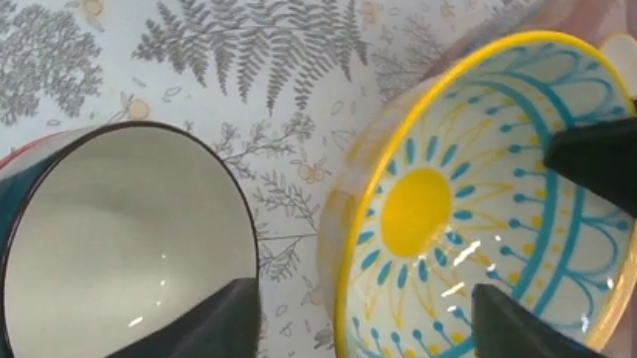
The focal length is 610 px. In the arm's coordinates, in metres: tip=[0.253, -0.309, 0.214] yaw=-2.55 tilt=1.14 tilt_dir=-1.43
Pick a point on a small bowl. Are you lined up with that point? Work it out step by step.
Small bowl: pixel (96, 233)
Spot straight below the gripper: (100, 284)
Error right in the picture ≈ -0.005 m
Error up in the picture ≈ 0.024 m
Picture right, in the arm's axes = (cos(yaw), sin(yaw)) = (cos(-2.55), sin(-2.55)) = (-0.830, -0.558)
Picture up, in the arm's axes = (-sin(yaw), cos(yaw)) = (0.558, -0.830)
Move = error right × picture right + error up × picture up = -0.005 × (-0.830, -0.558) + 0.024 × (0.558, -0.830) = (0.018, -0.017) m
Target = tip + move = (0.253, -0.309) + (0.018, -0.017) = (0.271, -0.326) m
Length of the move = √(0.018² + (-0.017)²) = 0.025 m
Lined up (within 0.02 m)? 0.025 ≥ 0.02, so no
